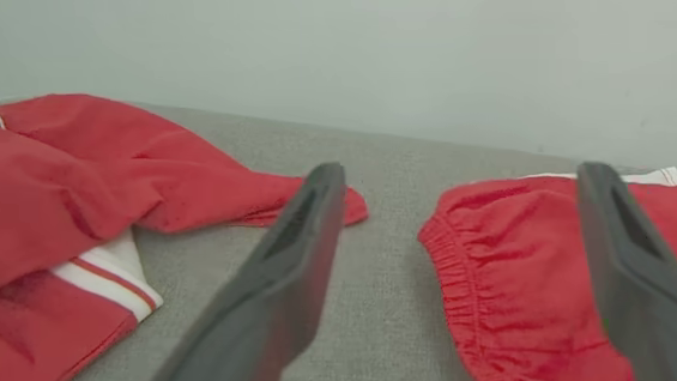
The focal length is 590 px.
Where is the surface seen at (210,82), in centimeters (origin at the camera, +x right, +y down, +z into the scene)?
(-13.3, -11.5, 64.2)

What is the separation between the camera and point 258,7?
597 millimetres

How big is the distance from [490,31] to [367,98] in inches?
5.97

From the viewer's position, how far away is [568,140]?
2.127ft

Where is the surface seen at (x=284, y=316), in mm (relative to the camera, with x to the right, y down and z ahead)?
(-7, 17, 84)

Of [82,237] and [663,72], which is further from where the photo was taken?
[663,72]

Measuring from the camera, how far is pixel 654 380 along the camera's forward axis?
0.067m

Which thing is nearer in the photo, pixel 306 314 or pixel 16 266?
pixel 306 314

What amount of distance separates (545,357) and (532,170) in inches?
8.73

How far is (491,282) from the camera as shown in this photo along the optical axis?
0.270 metres

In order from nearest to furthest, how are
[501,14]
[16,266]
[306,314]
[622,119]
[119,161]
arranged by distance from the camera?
[306,314] → [16,266] → [119,161] → [501,14] → [622,119]

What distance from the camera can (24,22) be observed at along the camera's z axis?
24.73 inches

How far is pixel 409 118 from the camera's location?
2.118 ft

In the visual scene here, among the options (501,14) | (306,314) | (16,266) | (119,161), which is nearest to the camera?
(306,314)

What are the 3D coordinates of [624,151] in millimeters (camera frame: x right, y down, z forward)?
(337, -43, 650)

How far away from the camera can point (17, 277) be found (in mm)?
281

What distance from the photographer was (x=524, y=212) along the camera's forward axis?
0.301 metres

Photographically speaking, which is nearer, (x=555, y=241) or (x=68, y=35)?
(x=555, y=241)

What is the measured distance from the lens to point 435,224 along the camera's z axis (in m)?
0.299

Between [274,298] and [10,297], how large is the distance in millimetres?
247

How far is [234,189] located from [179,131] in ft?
0.201

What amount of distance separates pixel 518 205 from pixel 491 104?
0.352 m

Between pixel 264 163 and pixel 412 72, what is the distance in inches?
10.20
